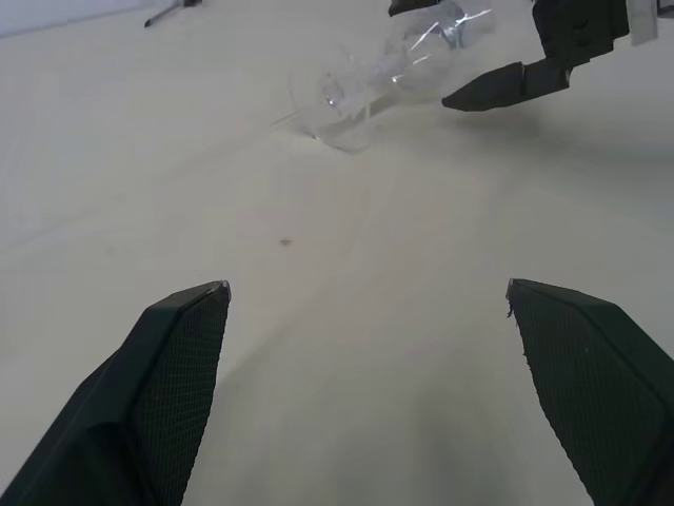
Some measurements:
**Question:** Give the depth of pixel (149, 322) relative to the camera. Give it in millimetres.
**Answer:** 72 millimeters

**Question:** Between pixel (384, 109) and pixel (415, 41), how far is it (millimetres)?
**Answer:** 55 millimeters

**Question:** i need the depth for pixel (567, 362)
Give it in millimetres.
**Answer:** 77 millimeters

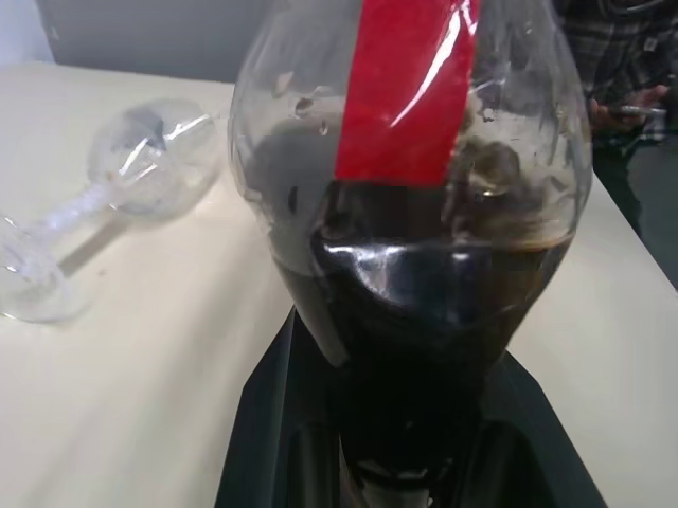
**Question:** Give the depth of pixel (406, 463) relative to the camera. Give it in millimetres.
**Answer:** 63 millimeters

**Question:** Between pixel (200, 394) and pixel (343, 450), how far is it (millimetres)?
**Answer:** 128 millimeters

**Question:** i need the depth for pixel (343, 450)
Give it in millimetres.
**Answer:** 66 millimeters

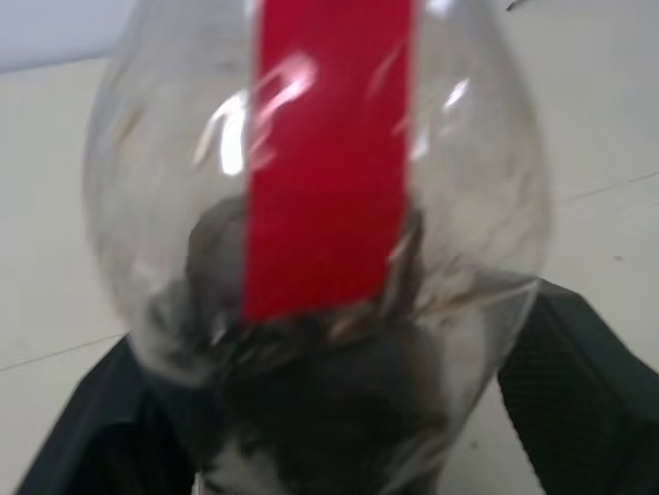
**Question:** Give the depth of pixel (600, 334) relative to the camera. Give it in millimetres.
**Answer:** 69 millimeters

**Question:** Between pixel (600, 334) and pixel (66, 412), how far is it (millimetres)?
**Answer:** 80 millimeters

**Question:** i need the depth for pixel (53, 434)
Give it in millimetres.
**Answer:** 62 millimeters

